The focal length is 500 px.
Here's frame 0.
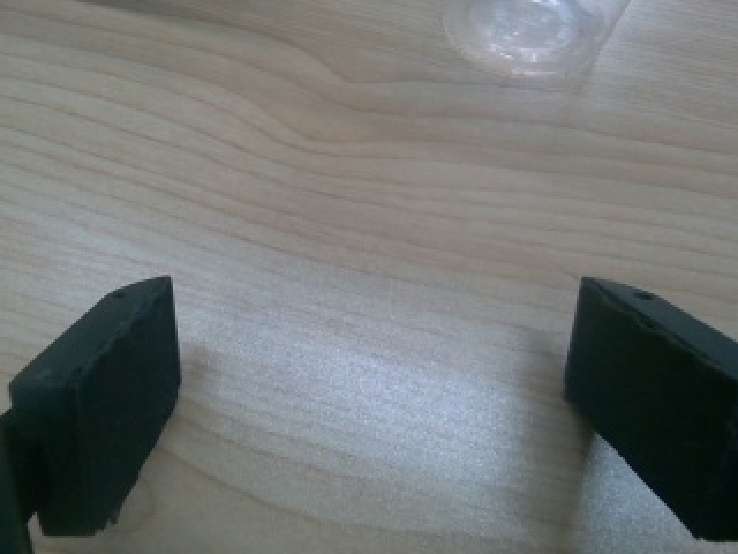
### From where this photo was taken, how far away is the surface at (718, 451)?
0.064 m

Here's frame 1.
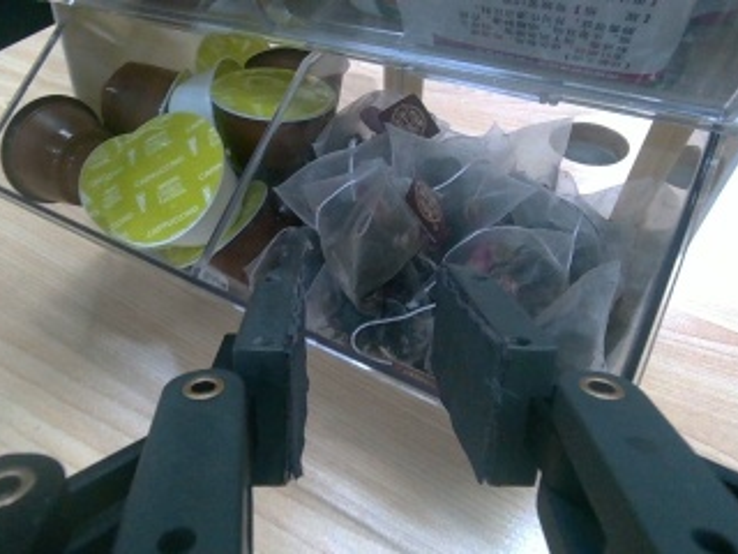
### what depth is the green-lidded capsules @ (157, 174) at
0.178 m

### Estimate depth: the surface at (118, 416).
0.212 m

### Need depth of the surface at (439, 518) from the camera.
0.186 m

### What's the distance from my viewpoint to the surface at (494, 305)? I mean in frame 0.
0.114 m

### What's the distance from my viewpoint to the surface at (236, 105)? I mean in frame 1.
0.197 m

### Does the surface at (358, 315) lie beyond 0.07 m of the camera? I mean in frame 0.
yes

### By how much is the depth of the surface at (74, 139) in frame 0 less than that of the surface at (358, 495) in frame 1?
0.061 m

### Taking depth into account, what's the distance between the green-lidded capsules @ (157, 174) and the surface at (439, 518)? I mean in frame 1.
0.163 m

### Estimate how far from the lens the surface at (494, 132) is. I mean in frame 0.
0.139 m

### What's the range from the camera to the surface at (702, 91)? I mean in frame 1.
0.120 m

